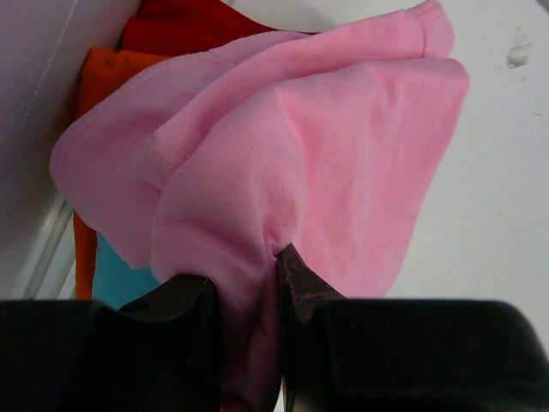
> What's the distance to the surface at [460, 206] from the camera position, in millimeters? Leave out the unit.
362
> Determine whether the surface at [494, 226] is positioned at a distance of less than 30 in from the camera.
yep
